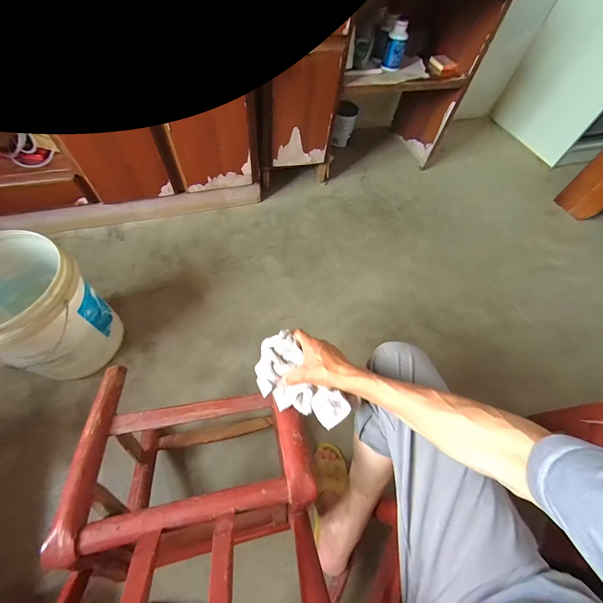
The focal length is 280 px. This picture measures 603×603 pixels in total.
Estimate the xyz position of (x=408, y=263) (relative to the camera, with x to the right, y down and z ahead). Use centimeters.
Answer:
(44.2, -15.6, 115.7)

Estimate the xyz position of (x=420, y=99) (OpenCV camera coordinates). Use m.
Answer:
(0.537, -0.913, 1.263)

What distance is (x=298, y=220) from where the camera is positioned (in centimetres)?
117.4

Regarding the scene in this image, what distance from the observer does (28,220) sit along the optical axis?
1.028 meters

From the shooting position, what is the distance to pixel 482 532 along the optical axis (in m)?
0.368

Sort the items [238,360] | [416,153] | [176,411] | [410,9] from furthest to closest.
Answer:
[416,153] > [410,9] > [238,360] > [176,411]

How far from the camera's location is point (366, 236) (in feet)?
3.968

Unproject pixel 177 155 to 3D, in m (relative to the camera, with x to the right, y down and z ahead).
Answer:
(-0.417, -0.493, 0.941)

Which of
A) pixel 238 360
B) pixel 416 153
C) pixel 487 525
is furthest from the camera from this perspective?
pixel 416 153

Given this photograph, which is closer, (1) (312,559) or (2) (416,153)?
(1) (312,559)

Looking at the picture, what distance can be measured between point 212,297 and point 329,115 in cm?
78.3

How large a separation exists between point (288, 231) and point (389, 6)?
809mm

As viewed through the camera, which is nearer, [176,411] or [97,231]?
[176,411]

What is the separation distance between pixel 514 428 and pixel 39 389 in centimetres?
112.5

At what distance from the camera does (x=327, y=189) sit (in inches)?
49.78

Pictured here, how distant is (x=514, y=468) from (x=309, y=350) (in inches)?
11.73

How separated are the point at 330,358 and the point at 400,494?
0.230 metres

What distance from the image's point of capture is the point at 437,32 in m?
1.015

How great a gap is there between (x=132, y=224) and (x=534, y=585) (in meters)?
1.356

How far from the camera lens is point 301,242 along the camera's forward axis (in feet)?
3.708

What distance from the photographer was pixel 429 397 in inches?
14.78

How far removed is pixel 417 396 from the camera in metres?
0.380
